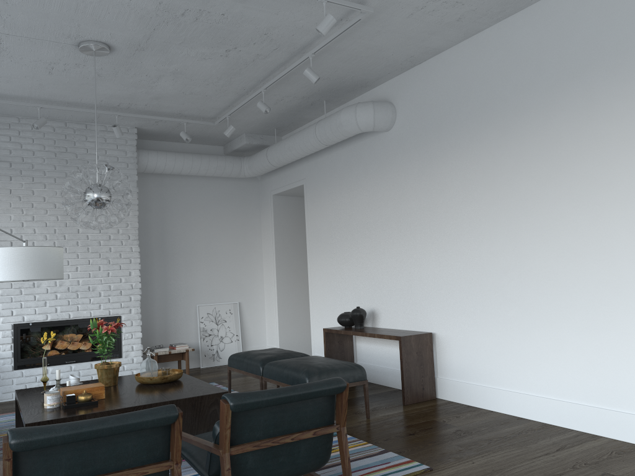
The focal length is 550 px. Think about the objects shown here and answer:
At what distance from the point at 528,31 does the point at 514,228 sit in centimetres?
154

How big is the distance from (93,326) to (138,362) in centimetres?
262

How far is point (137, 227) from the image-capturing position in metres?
6.93

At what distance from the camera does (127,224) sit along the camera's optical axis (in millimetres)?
6880

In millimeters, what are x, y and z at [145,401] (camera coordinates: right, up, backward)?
(-1178, -1123, -3765)

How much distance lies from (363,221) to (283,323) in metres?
2.58

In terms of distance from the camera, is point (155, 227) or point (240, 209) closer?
point (155, 227)

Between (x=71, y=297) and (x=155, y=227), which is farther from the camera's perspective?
(x=155, y=227)

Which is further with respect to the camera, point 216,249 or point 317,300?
point 216,249

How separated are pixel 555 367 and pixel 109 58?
451 centimetres

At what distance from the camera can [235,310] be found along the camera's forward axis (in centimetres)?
811

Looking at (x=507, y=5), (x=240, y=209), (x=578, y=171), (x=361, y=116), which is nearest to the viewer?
(x=578, y=171)

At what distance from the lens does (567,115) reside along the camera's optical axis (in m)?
4.02

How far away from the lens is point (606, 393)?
3.79m

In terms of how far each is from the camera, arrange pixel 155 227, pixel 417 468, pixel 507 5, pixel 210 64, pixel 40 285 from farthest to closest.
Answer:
pixel 155 227 → pixel 40 285 → pixel 210 64 → pixel 507 5 → pixel 417 468

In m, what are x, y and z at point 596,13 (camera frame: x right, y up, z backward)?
(1.94, 1.57, -3.83)

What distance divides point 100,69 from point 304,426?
157 inches

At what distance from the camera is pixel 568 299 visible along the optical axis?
4.03 metres

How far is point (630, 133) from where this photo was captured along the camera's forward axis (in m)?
3.63

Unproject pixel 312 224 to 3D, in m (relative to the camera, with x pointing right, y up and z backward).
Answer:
(-0.06, 0.18, -7.17)

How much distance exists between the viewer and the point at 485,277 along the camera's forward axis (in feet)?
15.4

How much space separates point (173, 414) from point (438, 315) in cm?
339

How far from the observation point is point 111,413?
357 centimetres
